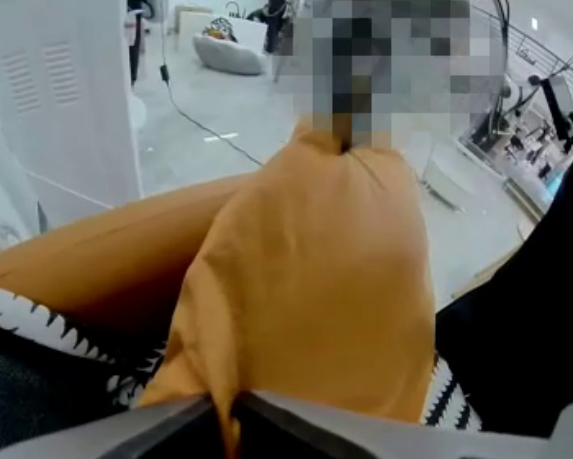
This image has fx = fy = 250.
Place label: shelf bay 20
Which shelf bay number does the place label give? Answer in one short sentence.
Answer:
The label gives shelf bay 20.
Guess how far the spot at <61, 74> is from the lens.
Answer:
32.3 centimetres
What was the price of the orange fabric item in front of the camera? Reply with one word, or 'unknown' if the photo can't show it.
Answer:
Unknown
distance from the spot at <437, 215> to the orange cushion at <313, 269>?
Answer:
205.9 centimetres
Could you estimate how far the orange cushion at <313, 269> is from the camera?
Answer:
13.7 centimetres
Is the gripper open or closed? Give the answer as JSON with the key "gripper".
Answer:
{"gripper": "closed"}
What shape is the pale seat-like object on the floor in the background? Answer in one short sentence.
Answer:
It has a rounded shape.
